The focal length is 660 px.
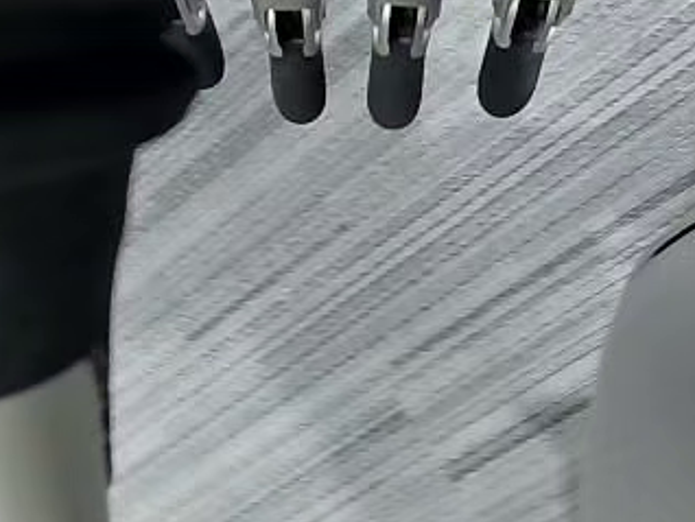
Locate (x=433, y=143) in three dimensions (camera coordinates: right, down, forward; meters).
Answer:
(0.072, -0.098, 0.549)

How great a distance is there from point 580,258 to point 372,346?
185 millimetres

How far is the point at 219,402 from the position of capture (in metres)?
0.61

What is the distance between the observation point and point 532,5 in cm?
13.4

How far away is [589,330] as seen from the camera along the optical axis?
52.1 cm

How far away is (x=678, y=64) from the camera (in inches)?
19.71

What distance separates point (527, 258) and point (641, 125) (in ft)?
0.43

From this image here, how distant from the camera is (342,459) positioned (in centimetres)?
57.9

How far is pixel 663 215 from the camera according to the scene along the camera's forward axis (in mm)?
506

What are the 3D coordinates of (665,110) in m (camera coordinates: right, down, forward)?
(0.243, -0.115, 0.503)

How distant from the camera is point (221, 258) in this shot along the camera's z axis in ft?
1.98

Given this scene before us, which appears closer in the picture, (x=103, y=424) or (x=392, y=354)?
(x=103, y=424)

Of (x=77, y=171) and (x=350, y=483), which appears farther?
(x=350, y=483)

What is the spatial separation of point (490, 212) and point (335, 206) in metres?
0.13

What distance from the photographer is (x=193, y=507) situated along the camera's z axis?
62.5 cm

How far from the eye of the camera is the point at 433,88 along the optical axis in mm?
548

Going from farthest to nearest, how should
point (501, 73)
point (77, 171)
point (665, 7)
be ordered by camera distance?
1. point (665, 7)
2. point (501, 73)
3. point (77, 171)

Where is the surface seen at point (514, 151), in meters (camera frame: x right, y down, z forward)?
(0.135, -0.088, 0.533)

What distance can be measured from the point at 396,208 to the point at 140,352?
0.28 metres

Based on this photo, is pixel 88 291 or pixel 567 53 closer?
pixel 88 291

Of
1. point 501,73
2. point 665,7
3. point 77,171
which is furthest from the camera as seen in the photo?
point 665,7

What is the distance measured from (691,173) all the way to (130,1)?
0.53 m

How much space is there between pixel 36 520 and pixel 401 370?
51.1cm
